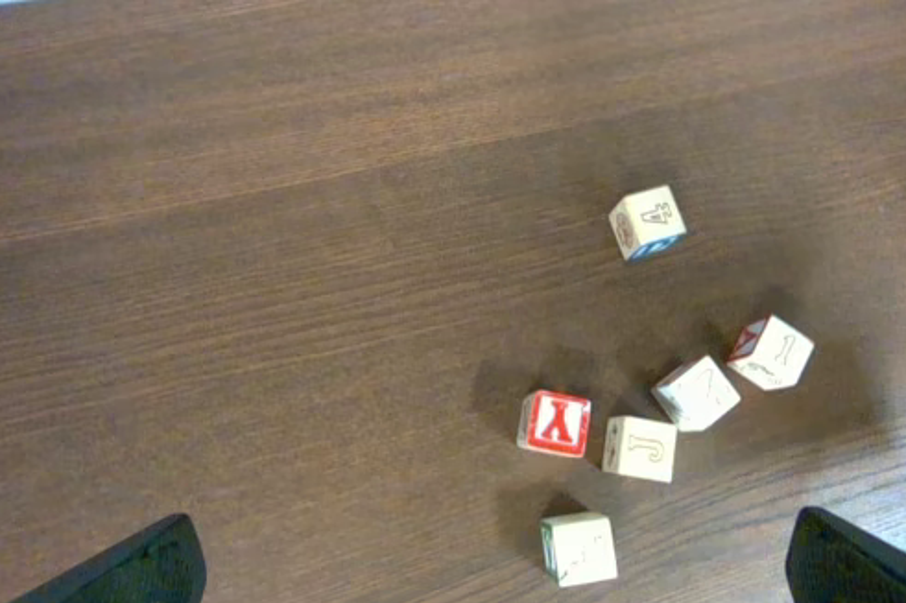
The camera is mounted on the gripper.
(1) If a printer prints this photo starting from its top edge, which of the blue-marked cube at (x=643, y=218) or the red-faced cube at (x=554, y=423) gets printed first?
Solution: the blue-marked cube
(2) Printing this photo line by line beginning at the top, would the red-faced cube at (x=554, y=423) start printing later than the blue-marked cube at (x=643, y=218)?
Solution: yes
